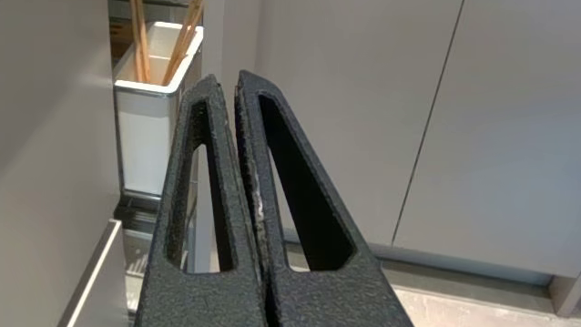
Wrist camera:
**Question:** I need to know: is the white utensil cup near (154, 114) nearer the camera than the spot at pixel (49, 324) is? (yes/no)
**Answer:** No.

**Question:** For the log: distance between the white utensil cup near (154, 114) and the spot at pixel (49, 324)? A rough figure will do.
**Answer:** roughly 24 cm

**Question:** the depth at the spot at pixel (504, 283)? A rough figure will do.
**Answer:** Maybe 118 cm.

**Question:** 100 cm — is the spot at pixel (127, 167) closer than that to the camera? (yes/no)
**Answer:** Yes.

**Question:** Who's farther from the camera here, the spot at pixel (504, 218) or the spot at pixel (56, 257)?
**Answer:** The spot at pixel (504, 218) is the farther one.

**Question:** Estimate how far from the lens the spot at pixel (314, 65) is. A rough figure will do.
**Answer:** About 91 cm from the camera.

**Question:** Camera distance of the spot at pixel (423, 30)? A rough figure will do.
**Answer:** Roughly 87 cm from the viewpoint.

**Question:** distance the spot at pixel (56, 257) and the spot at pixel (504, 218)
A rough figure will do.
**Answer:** It comes to 79 cm.

